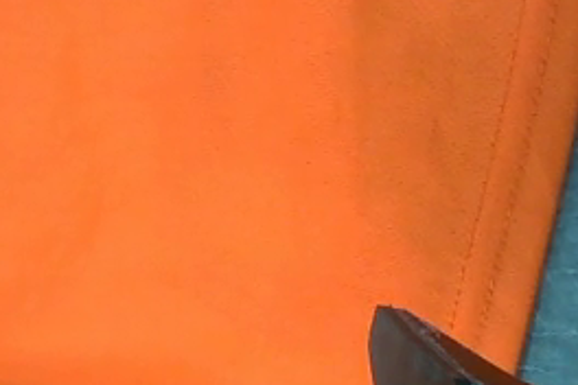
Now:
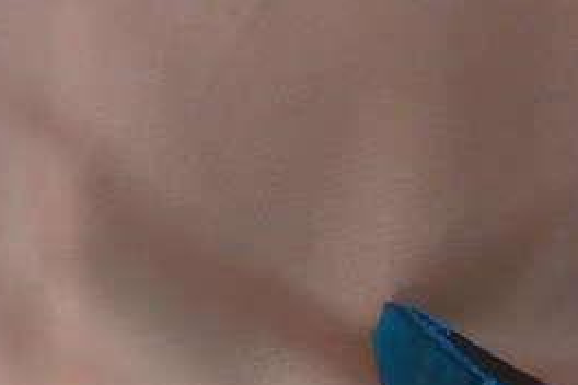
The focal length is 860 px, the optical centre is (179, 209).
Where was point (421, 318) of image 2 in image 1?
on the gripper
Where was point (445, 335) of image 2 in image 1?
on the gripper
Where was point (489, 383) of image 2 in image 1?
on the gripper
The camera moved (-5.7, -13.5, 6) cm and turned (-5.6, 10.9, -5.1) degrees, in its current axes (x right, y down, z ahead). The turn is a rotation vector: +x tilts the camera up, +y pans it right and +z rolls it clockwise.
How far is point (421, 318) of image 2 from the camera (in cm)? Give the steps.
Match in image 1: it moves with the camera, so can't triangulate
Estimated depth ≈ 13.9 cm
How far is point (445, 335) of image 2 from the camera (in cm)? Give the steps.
Match in image 1: it moves with the camera, so can't triangulate
Estimated depth ≈ 12.8 cm
